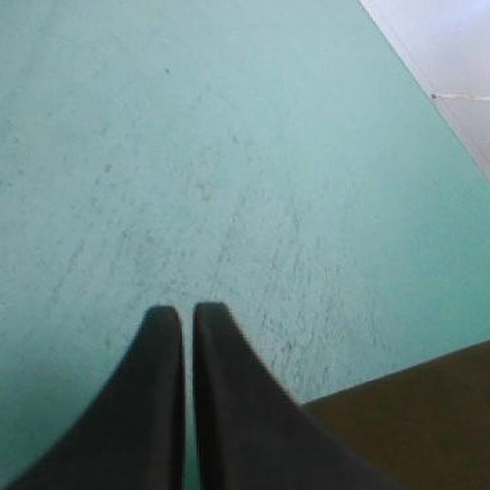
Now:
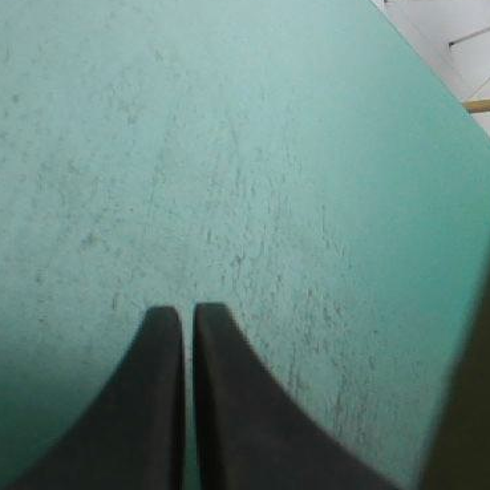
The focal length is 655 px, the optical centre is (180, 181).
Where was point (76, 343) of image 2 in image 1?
hidden
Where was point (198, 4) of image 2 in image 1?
[275, 95]
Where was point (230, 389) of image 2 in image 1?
on the gripper
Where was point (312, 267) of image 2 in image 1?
[358, 362]
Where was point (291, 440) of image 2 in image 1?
on the gripper
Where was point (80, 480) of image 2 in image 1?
on the gripper
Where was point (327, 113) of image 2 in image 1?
[383, 210]
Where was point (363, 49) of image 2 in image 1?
[421, 151]
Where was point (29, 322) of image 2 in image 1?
[96, 383]
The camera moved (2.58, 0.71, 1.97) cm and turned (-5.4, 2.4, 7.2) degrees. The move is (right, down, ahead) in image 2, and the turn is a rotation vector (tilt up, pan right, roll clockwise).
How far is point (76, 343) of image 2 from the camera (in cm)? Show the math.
Match in image 1: hidden, so can't triangulate
Depth by eye ≈ 31.3 cm
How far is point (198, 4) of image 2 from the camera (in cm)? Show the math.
Match in image 1: (275, 95)
Lens distortion: small
With the camera's turn undone = (275, 95) rotated by (5.4, -2.4, -7.2) degrees = (233, 22)
Disparity in x = 233 - 198 = 35 px
Pixels from centre = 233 - 180 = 53 px
Depth = (focal length * move right - pixels from centre * move ahead) / disparity = (655 * 2.58 - 53 * 1.97) / 35 = (1689.9 - 104.41) / 35 = 1585.49 / 35 = 45.3 cm
